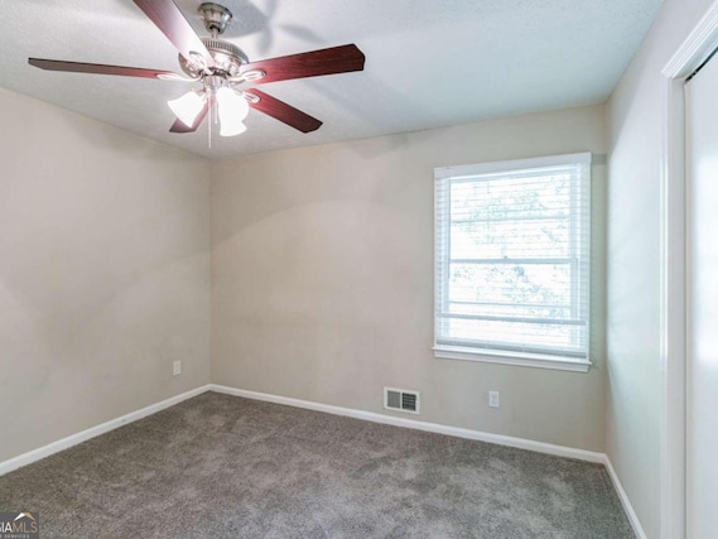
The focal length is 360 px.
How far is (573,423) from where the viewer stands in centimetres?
256

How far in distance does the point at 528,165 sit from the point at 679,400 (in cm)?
174

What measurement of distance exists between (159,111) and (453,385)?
307 cm

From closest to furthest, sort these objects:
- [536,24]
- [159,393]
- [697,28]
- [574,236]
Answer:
[697,28] → [536,24] → [574,236] → [159,393]

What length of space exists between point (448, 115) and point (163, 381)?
3432 mm

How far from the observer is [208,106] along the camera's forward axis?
5.97 feet

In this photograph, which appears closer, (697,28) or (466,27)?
(697,28)

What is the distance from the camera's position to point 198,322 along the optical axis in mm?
3823

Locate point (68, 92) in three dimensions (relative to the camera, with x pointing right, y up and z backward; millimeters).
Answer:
(-1901, 1158, -2399)

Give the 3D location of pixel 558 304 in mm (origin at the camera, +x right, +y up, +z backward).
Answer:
(1433, -254, -2592)

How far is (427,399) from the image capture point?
9.86 feet

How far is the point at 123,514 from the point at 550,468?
2.60 meters

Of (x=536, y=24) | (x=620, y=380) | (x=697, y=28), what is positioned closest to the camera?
(x=697, y=28)

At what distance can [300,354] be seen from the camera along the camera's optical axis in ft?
11.5

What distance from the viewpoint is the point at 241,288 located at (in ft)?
12.4

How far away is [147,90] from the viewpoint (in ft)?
7.73

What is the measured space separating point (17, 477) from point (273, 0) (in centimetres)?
314

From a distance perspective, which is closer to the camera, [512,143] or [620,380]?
[620,380]

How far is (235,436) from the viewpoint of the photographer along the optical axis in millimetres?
2896

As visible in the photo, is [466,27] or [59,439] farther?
[59,439]

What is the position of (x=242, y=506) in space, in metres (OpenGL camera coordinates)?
(-0.65, -1.34, -2.06)

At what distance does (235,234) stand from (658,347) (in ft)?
11.4

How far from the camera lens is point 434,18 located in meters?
1.64
